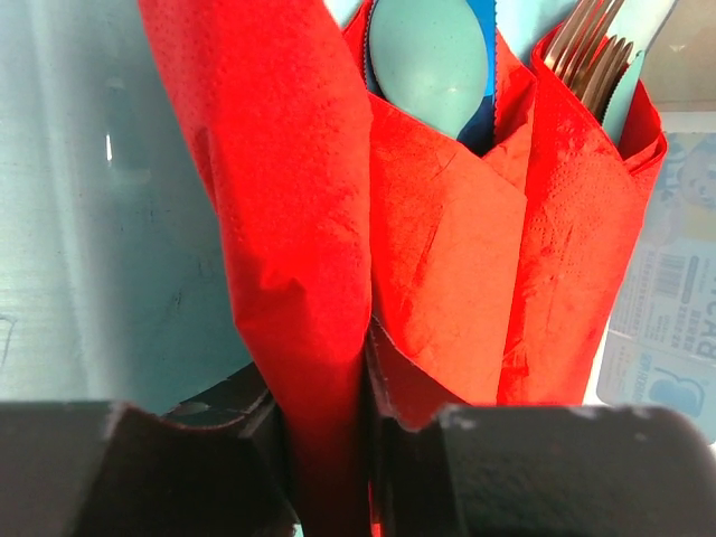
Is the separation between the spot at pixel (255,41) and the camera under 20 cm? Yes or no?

yes

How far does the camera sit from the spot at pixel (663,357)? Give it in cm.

18.4 cm

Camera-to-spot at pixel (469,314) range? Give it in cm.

15.4 cm

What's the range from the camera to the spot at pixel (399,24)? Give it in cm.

12.2 cm

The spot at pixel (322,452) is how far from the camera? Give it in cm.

9.4 cm

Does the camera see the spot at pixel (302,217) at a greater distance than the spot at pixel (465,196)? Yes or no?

no

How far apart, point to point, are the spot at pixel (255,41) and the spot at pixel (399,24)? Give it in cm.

6.8 cm

